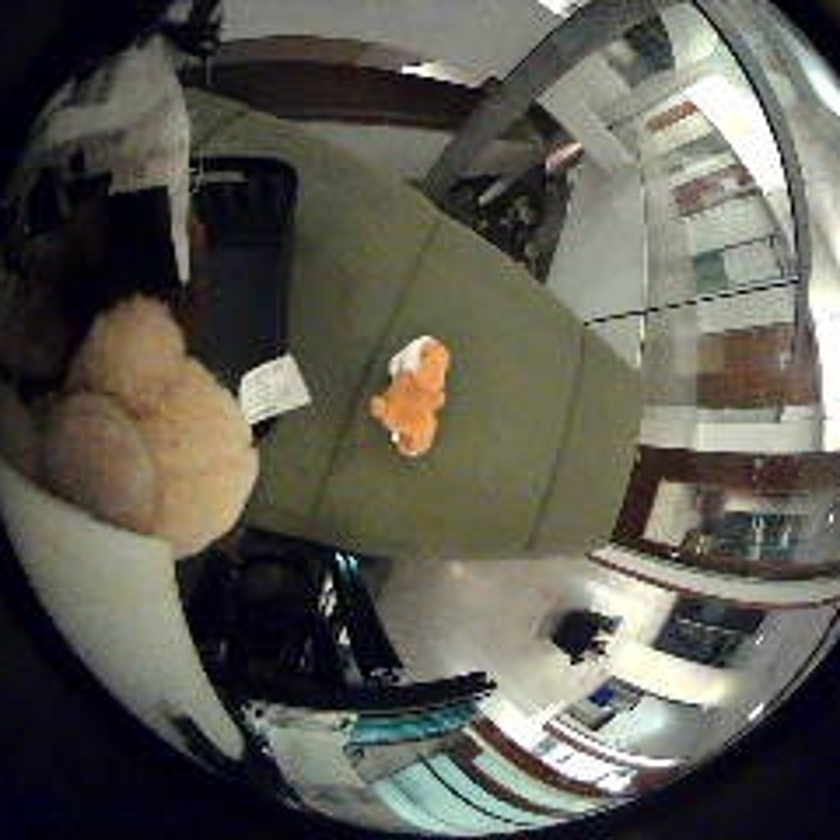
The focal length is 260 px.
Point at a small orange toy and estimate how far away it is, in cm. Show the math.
Pixel: (411, 393)
Edges: (385, 386), (442, 403)
Span in the image = √((442 − 385)² + (403 − 386)²) = 59 px
Real span ≈ 9.9 cm
Distance = focal length × real span ÷ span in the image = 260 × 9.9 ÷ 59 = 43.6 cm
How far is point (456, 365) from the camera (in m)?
0.55
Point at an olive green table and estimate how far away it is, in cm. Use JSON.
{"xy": [453, 281], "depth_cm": 56.2}
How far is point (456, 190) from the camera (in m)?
4.84
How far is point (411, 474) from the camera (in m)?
0.48
